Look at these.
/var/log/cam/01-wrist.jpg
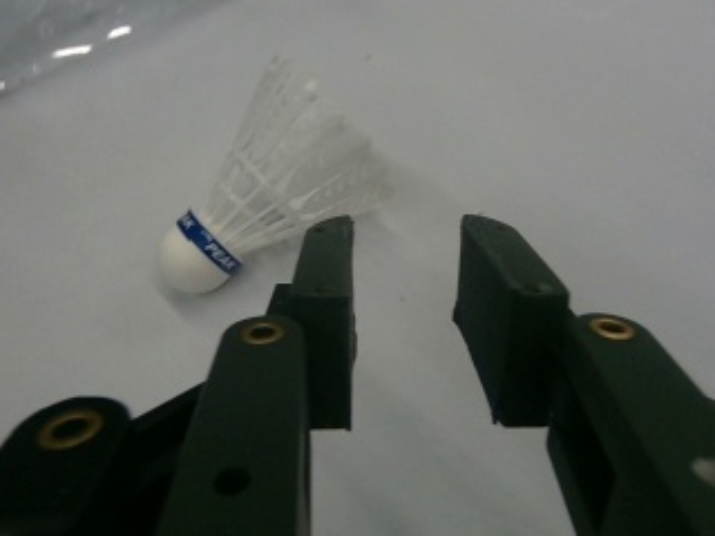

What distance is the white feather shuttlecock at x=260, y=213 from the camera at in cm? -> roughly 16.2 centimeters
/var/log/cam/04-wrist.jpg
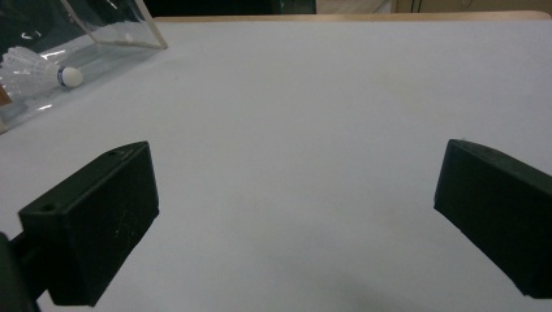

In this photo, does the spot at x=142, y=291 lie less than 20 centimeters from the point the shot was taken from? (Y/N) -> Y
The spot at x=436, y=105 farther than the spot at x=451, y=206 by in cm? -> roughly 13.6 centimeters
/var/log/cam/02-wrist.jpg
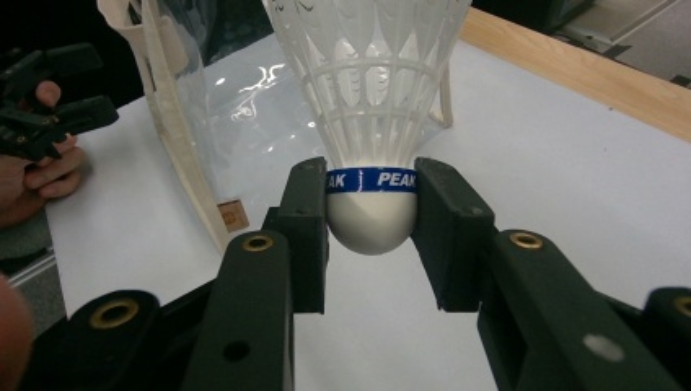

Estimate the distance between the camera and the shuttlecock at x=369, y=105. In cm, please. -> roughly 10.0 centimeters
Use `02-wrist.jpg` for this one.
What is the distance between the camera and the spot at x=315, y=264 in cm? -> roughly 8.0 centimeters
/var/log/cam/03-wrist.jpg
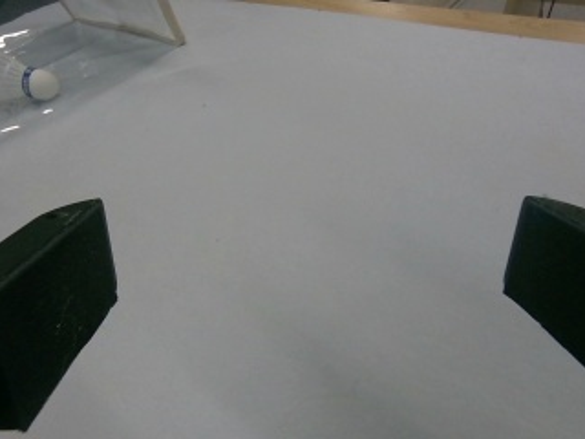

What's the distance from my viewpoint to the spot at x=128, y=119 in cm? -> roughly 31.6 centimeters
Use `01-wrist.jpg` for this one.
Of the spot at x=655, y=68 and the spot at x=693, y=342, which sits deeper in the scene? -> the spot at x=655, y=68
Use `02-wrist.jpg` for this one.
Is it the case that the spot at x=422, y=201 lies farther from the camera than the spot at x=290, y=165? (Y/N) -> N
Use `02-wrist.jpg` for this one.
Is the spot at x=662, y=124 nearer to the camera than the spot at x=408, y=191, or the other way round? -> the spot at x=408, y=191
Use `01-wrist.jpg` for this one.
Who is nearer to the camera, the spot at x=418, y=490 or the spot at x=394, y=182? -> the spot at x=418, y=490
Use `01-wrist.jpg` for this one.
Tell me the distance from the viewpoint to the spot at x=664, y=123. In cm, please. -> roughly 21.6 centimeters
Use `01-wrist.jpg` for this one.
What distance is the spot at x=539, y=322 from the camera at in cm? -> roughly 7.8 centimeters
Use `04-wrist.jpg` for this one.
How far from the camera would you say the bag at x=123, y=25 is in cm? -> roughly 46.6 centimeters
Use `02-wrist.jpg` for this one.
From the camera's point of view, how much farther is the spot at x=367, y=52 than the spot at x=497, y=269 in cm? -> roughly 2.5 centimeters
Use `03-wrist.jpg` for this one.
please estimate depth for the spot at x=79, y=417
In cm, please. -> roughly 15.6 centimeters
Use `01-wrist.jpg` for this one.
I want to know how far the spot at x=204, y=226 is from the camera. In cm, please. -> roughly 16.1 centimeters
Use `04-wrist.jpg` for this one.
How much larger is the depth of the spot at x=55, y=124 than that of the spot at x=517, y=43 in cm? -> roughly 4.8 centimeters
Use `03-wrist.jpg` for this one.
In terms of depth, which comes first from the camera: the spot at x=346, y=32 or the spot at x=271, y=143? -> the spot at x=271, y=143
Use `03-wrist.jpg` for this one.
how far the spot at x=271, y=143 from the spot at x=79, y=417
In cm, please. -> roughly 19.0 centimeters
